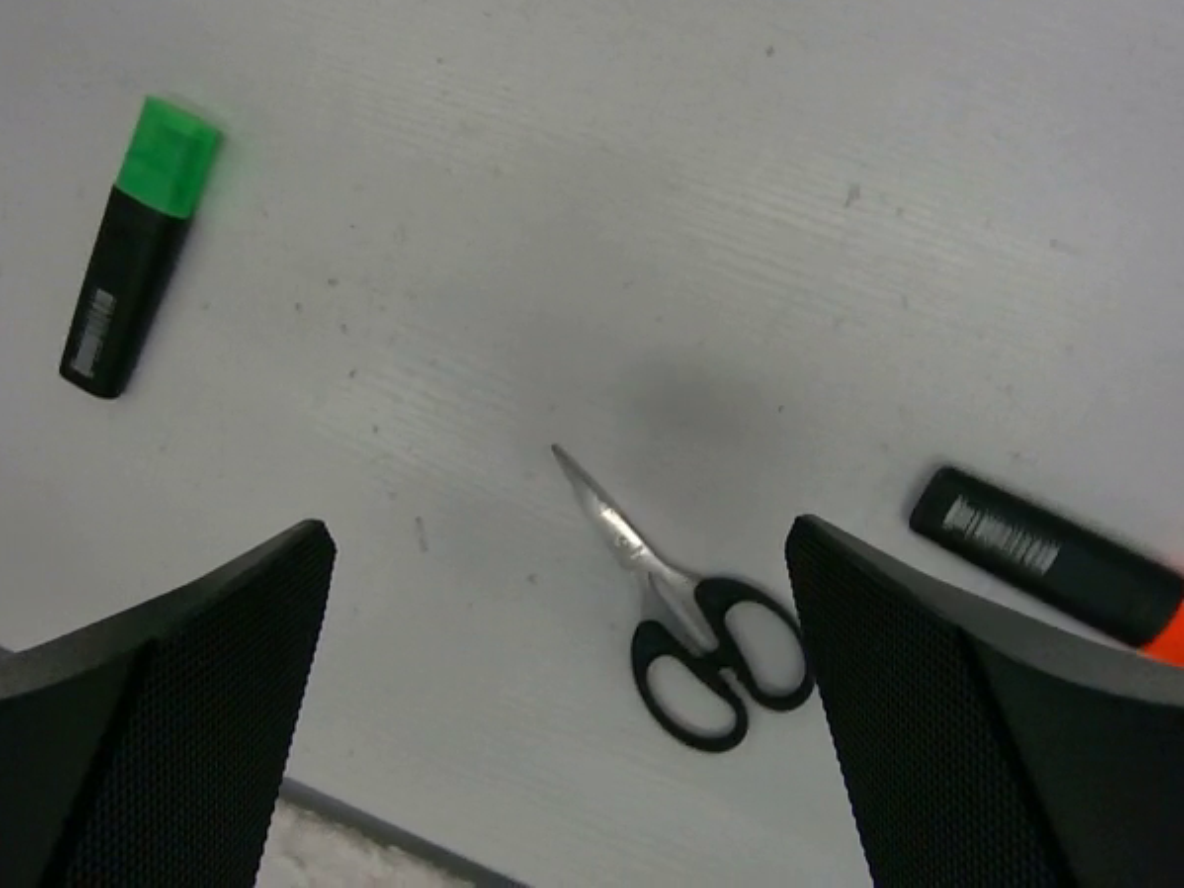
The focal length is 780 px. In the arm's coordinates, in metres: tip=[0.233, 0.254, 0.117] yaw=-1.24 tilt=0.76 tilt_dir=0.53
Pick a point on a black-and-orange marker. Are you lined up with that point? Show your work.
Black-and-orange marker: at (1090, 576)
Going straight down, the gripper lands at: (626, 435)
Error right in the picture ≈ 0.138 m
Error up in the picture ≈ -0.037 m
Picture right, in the arm's axes = (cos(yaw), sin(yaw)) = (cos(-1.24), sin(-1.24)) = (0.325, -0.946)
Picture up, in the arm's axes = (-sin(yaw), cos(yaw)) = (0.946, 0.325)
Move = error right * picture right + error up * picture up = 0.138 * (0.325, -0.946) + (-0.037) * (0.946, 0.325) = (0.010, -0.143) m
Goal = tip + move = (0.233, 0.254) + (0.010, -0.143) = (0.243, 0.111) m
Length of the move = sqrt(0.010^2 + (-0.143)^2) = 0.143 m
Lined up (within 0.02 m)? 0.143 >= 0.02, so no
